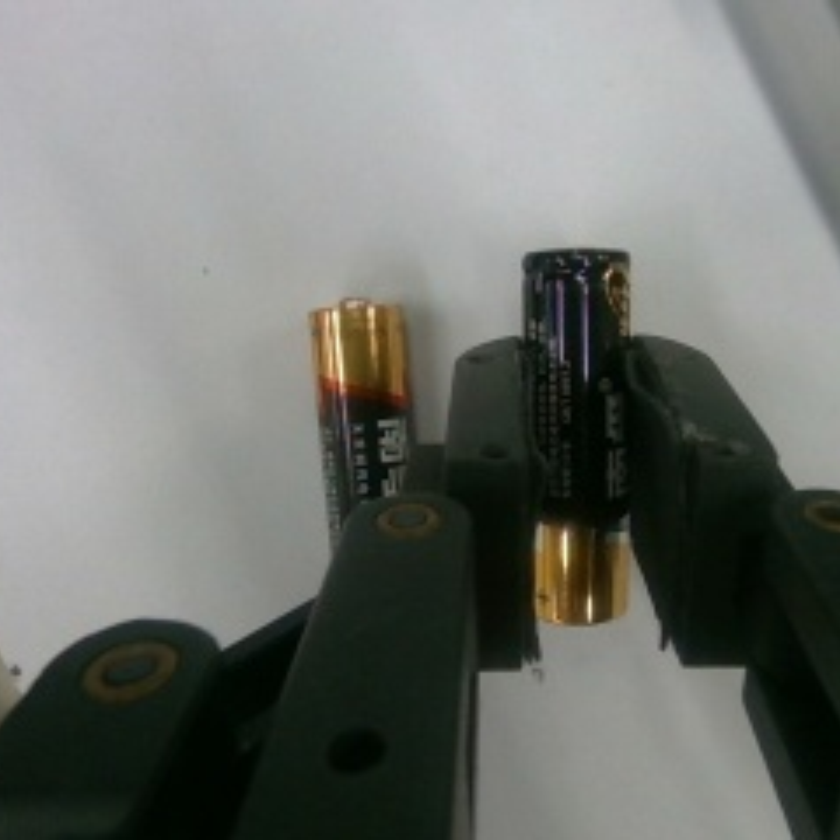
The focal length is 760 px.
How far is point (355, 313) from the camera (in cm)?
11.3
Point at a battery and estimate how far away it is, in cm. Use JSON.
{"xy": [358, 337], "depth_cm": 11.3}
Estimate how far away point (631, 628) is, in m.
0.124
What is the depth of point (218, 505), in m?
0.129
